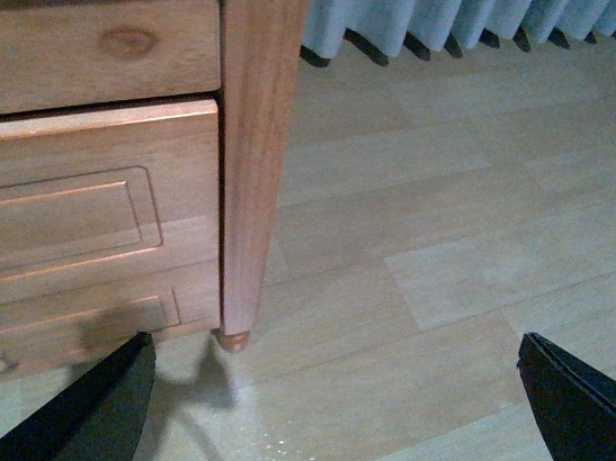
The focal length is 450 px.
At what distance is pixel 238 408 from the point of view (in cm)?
52.2

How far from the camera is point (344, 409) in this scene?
0.54m

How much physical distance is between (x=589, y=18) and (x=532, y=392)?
1.19 metres

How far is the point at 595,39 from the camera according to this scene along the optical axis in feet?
3.65

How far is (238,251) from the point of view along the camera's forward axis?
1.099 feet

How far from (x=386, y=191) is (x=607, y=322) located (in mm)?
385

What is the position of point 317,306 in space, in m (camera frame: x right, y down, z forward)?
(0.012, 0.105, 0.613)

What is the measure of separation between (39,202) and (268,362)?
388 mm

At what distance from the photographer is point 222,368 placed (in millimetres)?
546

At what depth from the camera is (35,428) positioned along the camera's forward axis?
6.7 centimetres

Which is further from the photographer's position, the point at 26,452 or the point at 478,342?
the point at 478,342

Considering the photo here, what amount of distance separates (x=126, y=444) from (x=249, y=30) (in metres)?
0.17

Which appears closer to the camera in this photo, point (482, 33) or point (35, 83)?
point (35, 83)

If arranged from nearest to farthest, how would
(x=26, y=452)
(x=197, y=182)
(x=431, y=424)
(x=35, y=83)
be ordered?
(x=26, y=452), (x=35, y=83), (x=197, y=182), (x=431, y=424)

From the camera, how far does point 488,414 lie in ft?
1.84

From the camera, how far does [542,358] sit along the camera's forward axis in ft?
0.30

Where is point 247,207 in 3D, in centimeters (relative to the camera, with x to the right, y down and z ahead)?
(-4.0, -1.5, 29.5)

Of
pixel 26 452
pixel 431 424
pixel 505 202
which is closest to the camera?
pixel 26 452

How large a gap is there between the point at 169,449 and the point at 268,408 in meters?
0.12

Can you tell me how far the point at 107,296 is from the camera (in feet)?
1.07

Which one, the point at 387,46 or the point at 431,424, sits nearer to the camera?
the point at 431,424

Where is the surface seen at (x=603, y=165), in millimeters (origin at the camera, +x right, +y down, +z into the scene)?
(563, -123, 867)

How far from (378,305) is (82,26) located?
1.727 feet
